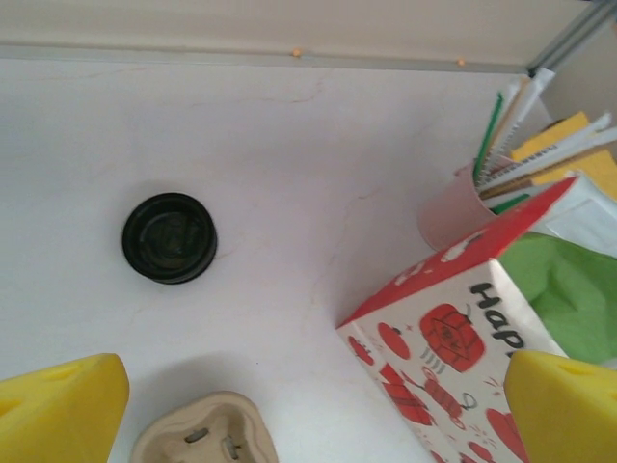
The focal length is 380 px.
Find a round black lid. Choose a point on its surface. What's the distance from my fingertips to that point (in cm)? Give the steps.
Where the fingertips would meet: pixel (315, 372), depth ≈ 9.4 cm
Round black lid: pixel (171, 238), depth ≈ 38.5 cm
Forward = object depth − fingertip depth = 38.5 − 9.4 = 29.1 cm
Right of the fingertips ≈ -14.2 cm
Down from the fingertips ≈ -2.7 cm
Total distance = √(forward² + right² + down²) = √(29.1² + (-14.2)² + (-2.7)²) = 32.5 cm
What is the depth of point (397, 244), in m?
0.50
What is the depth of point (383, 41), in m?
0.63
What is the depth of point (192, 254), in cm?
37.8
